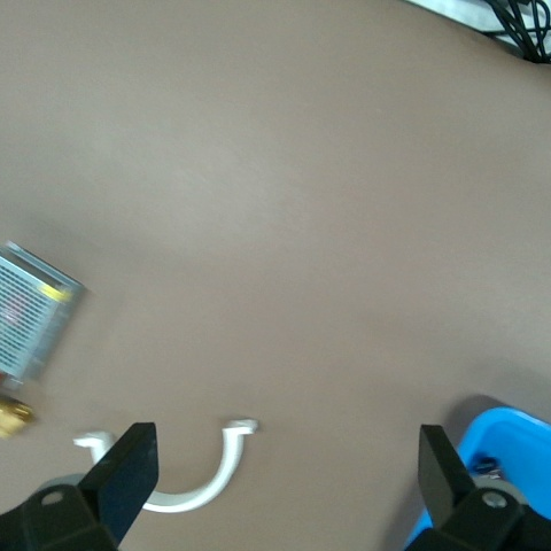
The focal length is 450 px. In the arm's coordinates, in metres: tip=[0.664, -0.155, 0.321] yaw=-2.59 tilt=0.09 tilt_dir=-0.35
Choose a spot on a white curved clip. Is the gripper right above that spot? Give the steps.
White curved clip: at (160, 502)
Where the gripper would land: (324, 331)
Gap right in the picture: about -0.188 m
Gap up in the picture: about -0.192 m
Picture right, in the arm's axes = (cos(yaw), sin(yaw)) = (cos(-2.59), sin(-2.59)) = (-0.852, -0.524)
Picture up, in the arm's axes = (-sin(yaw), cos(yaw)) = (0.524, -0.852)
Move = gap right * picture right + gap up * picture up = -0.188 * (-0.852, -0.524) + (-0.192) * (0.524, -0.852) = (0.060, 0.262) m
Target = tip + move = (0.664, -0.155) + (0.060, 0.262) = (0.724, 0.107) m
Length of the move = sqrt(0.060^2 + 0.262^2) = 0.269 m
Lined up (within 0.02 m)? 0.269 >= 0.02, so no
